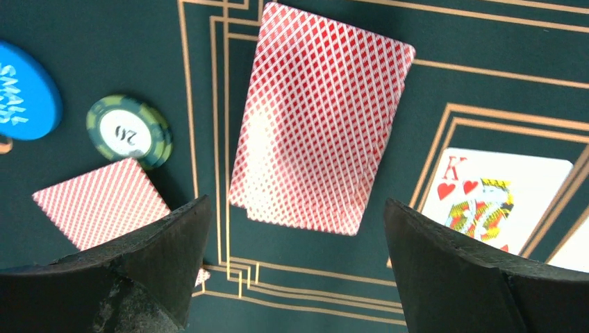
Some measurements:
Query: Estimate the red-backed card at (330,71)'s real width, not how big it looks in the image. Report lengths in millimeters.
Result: The red-backed card at (330,71) is approximately 68 mm in width.
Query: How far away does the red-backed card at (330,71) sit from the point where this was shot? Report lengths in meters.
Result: In this image, the depth of the red-backed card at (330,71) is roughly 0.126 m.
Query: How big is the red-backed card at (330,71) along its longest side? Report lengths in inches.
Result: The estimate for the length of the red-backed card at (330,71) is 4.1 in.
